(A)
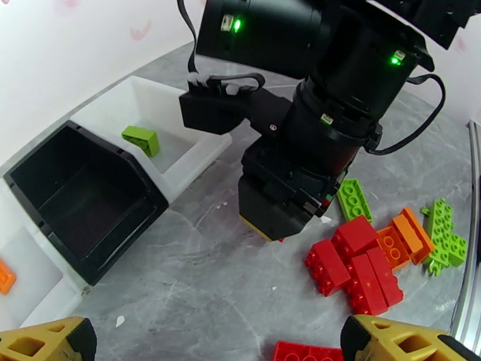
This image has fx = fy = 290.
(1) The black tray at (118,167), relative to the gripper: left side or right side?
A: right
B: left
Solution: B: left
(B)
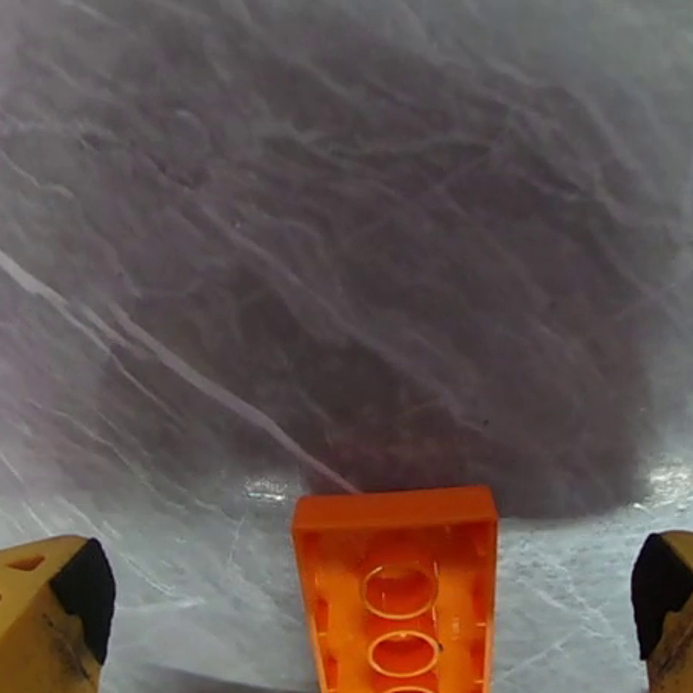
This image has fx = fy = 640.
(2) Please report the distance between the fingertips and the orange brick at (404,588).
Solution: 5 millimeters
